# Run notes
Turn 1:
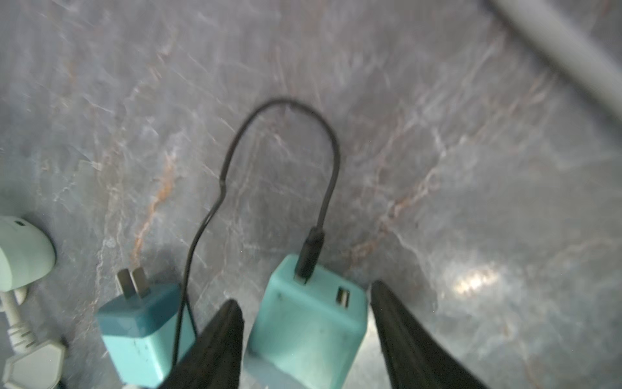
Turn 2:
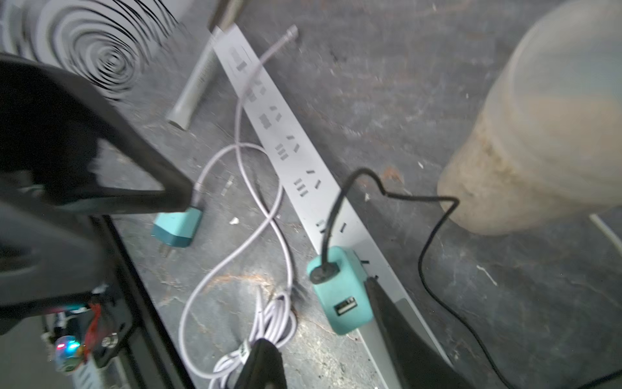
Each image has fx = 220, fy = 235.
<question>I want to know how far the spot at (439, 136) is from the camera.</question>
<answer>8.5 in</answer>
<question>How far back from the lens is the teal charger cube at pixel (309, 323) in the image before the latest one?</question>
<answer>3.2 in</answer>
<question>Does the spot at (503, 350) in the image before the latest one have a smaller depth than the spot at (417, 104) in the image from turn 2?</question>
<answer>yep</answer>
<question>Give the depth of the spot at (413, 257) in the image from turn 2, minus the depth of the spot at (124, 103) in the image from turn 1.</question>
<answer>2.1 in</answer>
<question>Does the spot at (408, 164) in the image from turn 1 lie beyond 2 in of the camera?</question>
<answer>yep</answer>
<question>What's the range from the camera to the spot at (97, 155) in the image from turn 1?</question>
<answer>5.8 in</answer>
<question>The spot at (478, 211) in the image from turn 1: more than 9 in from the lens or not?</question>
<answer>nope</answer>
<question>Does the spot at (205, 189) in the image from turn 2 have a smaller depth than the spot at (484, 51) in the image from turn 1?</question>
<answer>nope</answer>
